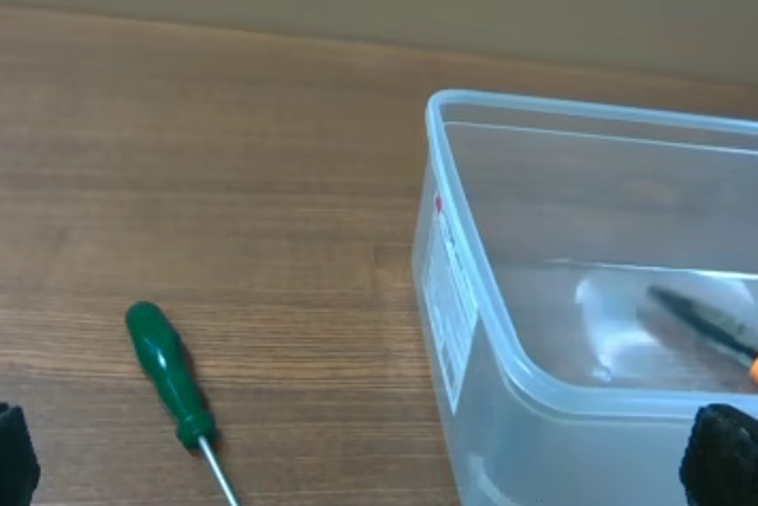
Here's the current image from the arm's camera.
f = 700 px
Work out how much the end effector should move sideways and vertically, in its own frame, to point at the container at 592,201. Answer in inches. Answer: 5 to the right and 4 down
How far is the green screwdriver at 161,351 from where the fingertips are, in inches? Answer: 8
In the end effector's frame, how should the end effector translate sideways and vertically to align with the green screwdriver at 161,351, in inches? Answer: 3 to the left and 4 down
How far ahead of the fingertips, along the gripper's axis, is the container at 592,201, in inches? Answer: 10
